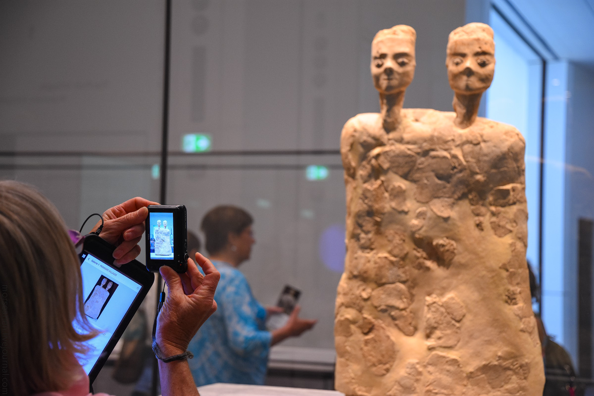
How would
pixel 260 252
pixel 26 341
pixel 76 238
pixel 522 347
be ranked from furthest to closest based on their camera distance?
pixel 260 252
pixel 522 347
pixel 76 238
pixel 26 341

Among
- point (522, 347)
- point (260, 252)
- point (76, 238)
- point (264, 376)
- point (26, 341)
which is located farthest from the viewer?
point (260, 252)

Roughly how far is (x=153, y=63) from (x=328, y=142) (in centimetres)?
133

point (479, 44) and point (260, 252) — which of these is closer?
point (479, 44)

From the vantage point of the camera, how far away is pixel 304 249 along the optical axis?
348 centimetres

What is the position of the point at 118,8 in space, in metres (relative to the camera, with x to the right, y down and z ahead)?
(-1.24, -1.31, 3.79)

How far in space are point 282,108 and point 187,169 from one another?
2.51ft

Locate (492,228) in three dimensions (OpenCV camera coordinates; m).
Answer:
(0.76, 0.12, 2.14)

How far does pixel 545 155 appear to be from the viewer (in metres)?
3.28

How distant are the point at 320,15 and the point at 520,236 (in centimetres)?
197

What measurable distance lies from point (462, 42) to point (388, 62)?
11.4 inches

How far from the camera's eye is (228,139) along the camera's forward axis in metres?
3.59

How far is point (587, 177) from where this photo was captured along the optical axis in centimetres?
325

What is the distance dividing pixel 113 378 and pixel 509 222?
281 centimetres

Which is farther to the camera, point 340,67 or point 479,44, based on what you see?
point 340,67

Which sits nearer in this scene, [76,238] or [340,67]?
[76,238]

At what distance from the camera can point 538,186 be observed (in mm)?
3260

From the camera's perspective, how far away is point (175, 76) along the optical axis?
3.65 m

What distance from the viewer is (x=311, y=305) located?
346 cm

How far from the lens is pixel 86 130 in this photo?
3807 mm

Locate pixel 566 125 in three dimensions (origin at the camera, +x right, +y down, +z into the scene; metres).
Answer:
(1.61, -0.43, 3.27)

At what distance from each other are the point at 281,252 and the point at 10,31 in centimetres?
257

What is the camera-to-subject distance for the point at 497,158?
2107 mm
